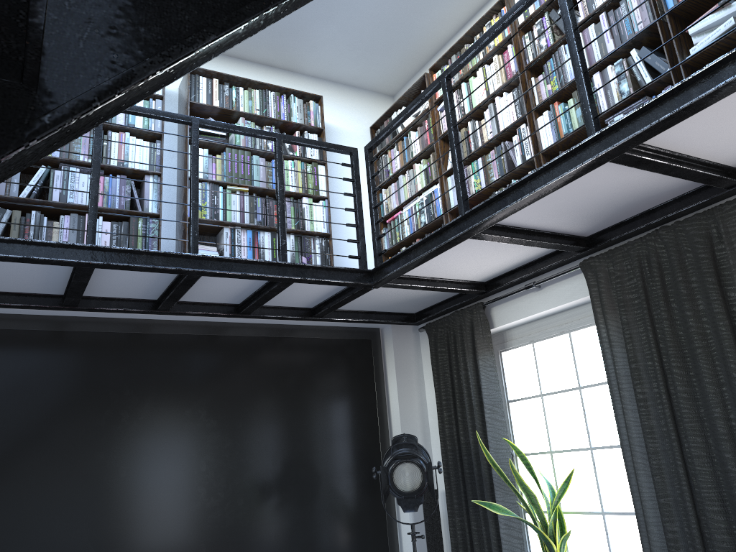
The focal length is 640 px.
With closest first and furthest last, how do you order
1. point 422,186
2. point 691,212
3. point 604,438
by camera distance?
point 691,212 < point 604,438 < point 422,186

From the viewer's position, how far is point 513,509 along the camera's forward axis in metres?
3.86

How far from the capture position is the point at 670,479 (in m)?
2.95

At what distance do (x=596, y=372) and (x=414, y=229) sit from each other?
5.46 feet

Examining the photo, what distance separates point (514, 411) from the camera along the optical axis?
13.8ft

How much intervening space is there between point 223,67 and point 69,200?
1.75 metres

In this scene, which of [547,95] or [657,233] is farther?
[547,95]

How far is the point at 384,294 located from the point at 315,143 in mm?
1127

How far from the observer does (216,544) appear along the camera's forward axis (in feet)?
12.8

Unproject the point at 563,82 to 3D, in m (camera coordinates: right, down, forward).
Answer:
(1.09, -0.93, 3.54)

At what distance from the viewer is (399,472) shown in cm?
370

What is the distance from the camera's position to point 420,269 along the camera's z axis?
3.86m

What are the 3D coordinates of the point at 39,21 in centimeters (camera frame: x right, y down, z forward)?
(-20, -14, 39)

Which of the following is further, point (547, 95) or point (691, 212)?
point (547, 95)

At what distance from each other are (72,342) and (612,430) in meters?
3.21

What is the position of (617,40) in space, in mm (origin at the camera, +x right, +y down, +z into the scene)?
(1272, -1069, 3244)

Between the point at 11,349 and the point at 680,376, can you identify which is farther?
the point at 11,349

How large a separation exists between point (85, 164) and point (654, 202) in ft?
10.6

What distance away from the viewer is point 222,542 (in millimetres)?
3936

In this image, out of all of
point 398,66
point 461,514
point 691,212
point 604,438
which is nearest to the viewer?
point 691,212

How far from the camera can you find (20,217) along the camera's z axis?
3.62m

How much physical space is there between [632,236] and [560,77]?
3.18 feet

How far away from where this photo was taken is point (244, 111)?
4604 millimetres
